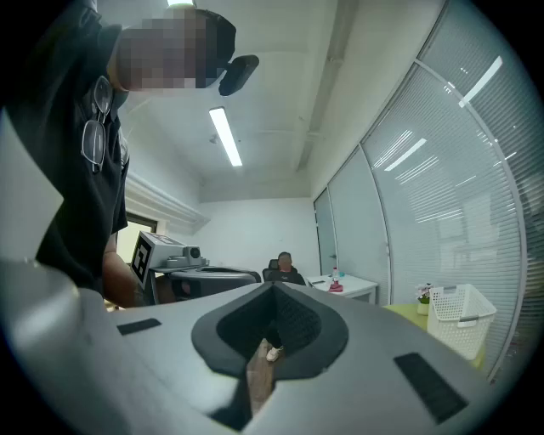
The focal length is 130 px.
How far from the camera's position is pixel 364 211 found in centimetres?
131.2

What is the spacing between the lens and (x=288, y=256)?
1869mm

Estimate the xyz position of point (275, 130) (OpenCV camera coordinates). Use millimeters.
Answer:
(82, -1759, 2240)

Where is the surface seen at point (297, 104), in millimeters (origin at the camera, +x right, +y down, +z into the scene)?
(450, -1979, 1741)

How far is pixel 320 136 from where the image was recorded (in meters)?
2.276

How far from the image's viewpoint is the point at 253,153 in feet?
9.206

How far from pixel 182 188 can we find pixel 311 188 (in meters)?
3.141

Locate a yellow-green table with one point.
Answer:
(408, 316)

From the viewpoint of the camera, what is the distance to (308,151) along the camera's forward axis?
2898 mm

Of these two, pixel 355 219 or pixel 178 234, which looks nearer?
pixel 355 219

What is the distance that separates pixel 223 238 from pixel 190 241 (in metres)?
0.907

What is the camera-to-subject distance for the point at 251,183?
11.022 ft

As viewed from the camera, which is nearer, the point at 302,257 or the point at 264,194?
the point at 302,257

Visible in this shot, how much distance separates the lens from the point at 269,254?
293.7 centimetres

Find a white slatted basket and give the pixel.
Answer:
(461, 323)

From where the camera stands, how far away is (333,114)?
1624 millimetres

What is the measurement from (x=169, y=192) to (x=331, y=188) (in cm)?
315.2

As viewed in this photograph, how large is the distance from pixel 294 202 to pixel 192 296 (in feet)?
10.495

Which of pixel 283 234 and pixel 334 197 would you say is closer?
pixel 334 197
